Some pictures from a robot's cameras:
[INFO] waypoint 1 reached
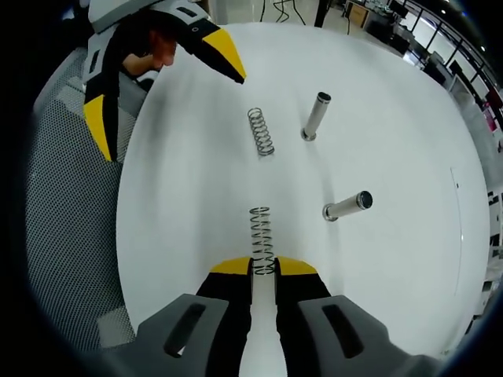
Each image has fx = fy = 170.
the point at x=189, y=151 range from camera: 16.1 centimetres.
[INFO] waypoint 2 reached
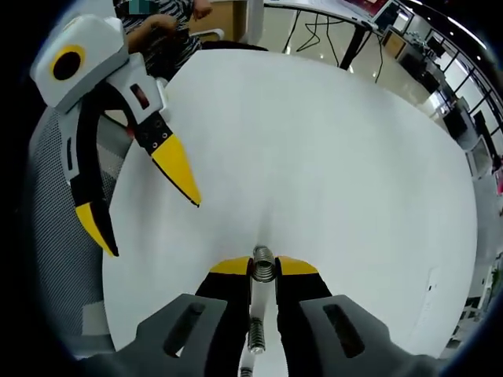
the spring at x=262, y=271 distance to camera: 9.9 centimetres.
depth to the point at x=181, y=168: 10.3 centimetres.
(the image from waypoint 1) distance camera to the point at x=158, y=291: 11.7 centimetres.
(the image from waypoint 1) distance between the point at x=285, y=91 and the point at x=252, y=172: 12.2 centimetres.
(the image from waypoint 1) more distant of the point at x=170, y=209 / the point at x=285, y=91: The point at x=285, y=91.
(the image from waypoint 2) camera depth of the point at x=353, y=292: 15.1 centimetres.
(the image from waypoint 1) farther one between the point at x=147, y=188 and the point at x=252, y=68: The point at x=252, y=68.
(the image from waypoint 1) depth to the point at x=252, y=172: 15.4 centimetres.
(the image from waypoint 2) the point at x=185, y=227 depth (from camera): 16.9 centimetres.
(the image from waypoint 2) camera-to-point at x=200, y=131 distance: 20.9 centimetres.
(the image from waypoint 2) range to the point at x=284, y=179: 19.3 centimetres.
